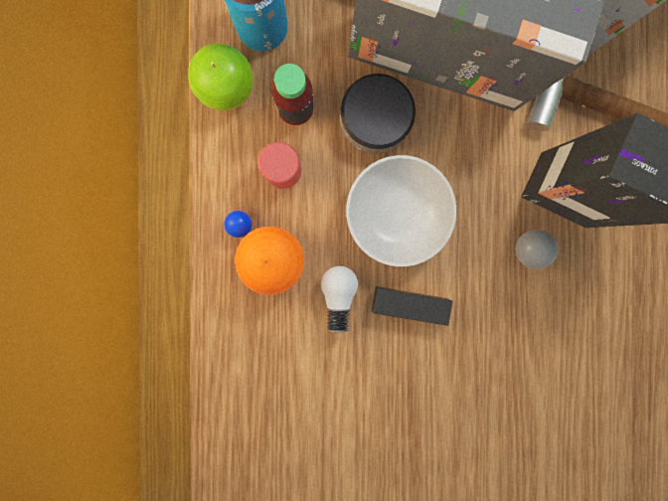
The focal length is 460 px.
> How far is the block at x=412, y=305 from where the picture was taken?
528 millimetres.
> So which is further, the box at x=627, y=176 or the ball at x=537, y=249?
The ball.
> how far away is pixel x=242, y=356 from the camera in this shot
551 millimetres.
> what is distance of pixel x=571, y=94 to the camera
534 millimetres.
